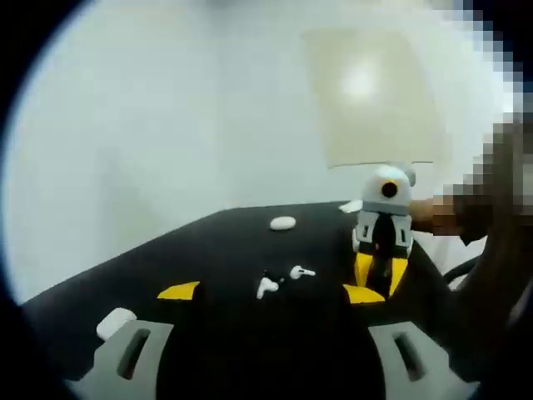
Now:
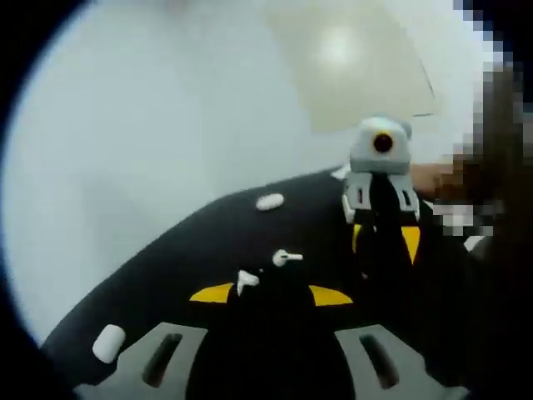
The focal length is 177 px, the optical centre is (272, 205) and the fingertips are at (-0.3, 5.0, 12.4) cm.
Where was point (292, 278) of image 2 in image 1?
[308, 288]
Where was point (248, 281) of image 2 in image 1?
[270, 287]
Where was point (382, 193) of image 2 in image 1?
[384, 230]
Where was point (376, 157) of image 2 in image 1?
[383, 200]
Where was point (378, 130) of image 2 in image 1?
[387, 179]
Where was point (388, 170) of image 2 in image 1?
[392, 211]
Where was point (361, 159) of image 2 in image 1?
[370, 201]
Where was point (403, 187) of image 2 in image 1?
[402, 226]
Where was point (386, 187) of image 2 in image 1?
[388, 226]
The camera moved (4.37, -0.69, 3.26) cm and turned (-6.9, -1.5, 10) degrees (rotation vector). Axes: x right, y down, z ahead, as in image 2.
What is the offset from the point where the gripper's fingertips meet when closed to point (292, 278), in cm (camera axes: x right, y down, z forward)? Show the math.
In image 1: (308, 288)
Lens distortion: too large to triangulate
Depth by eye ≈ 16.2 cm
Right of the camera ≈ 1.9 cm
Down from the camera ≈ 7.1 cm
Offset = (right, down, depth) - fingertips = (1.9, 7.1, 16.2) - (-0.3, 5.0, 12.4) = (2.2, 2.1, 3.8) cm
Is that point where the fingertips would close? no
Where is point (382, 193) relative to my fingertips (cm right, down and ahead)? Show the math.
In image 1: (384, 230)
Lens distortion: too large to triangulate
Depth by eye ≈ 17.1 cm
Right of the camera ≈ 12.4 cm
Down from the camera ≈ -1.3 cm
Offset = (right, down, depth) - fingertips = (12.4, -1.3, 17.1) - (-0.3, 5.0, 12.4) = (12.7, -6.3, 4.7) cm
Is that point where the fingertips would close? no
